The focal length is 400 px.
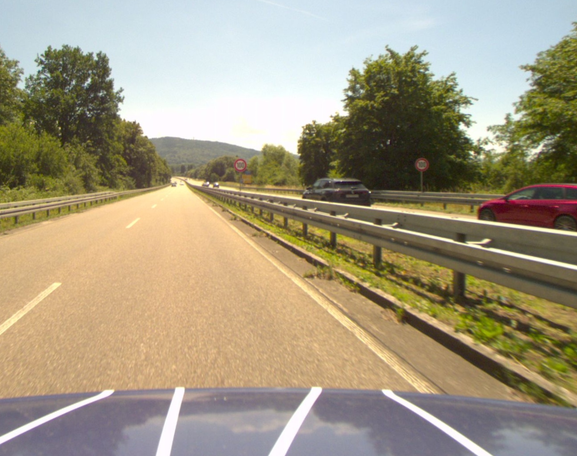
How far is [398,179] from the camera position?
1384 inches

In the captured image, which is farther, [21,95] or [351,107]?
[21,95]

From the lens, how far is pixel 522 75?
67.6ft

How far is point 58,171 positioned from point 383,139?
27099 millimetres

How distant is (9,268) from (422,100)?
30798 millimetres

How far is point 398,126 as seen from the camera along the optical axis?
32745 mm

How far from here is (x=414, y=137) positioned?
108 ft

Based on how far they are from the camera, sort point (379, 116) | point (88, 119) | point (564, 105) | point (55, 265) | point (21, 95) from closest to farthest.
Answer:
point (55, 265)
point (564, 105)
point (379, 116)
point (21, 95)
point (88, 119)

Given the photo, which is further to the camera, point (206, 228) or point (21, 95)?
point (21, 95)

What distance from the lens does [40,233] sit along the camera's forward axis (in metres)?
12.6

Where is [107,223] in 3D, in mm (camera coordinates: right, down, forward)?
(-7678, -110, 15864)

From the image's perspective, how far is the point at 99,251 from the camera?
9224mm

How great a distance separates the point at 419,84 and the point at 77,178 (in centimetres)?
2844

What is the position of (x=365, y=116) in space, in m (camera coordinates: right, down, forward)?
(5.51, -8.88, 34.03)

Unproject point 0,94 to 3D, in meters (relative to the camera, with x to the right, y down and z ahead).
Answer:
(-32.31, -14.81, 37.76)

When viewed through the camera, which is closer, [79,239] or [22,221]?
[79,239]

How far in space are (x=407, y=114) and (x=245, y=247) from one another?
28414 millimetres

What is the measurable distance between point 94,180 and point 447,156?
3141 cm

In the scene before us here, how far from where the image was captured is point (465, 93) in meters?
38.9

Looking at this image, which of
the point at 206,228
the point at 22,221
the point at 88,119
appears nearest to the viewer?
the point at 206,228

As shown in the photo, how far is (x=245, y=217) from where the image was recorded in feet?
57.2

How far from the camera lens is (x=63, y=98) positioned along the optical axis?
158ft

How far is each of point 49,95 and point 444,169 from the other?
182 ft
